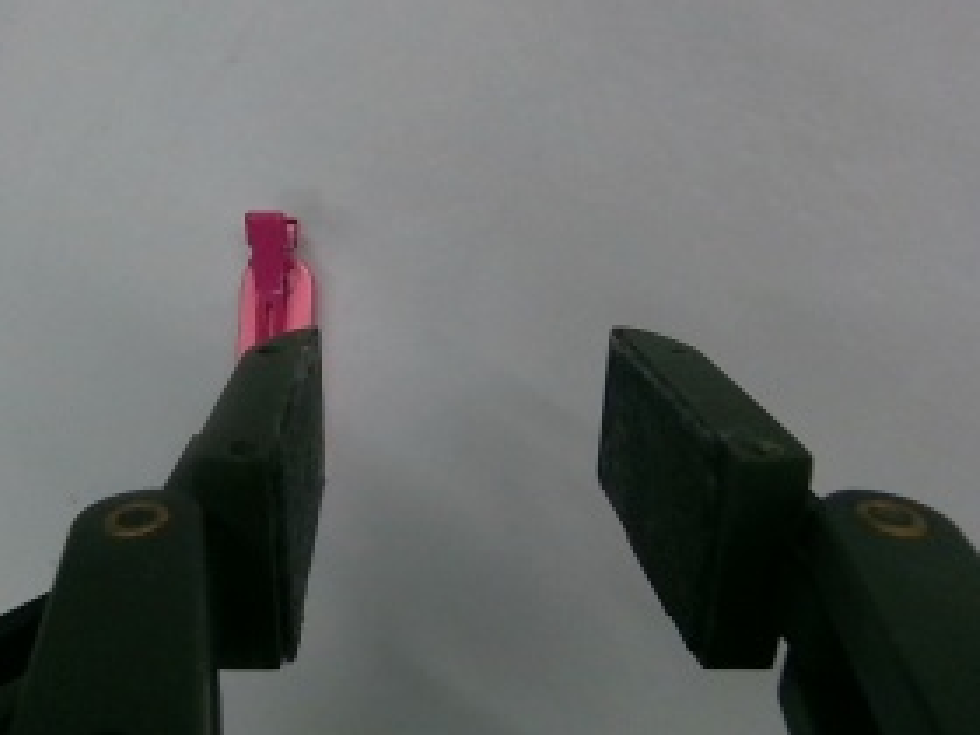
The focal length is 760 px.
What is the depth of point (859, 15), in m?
0.14
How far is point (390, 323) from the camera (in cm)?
15.1
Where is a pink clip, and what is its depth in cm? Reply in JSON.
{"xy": [278, 278], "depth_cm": 14.5}
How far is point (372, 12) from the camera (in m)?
0.16
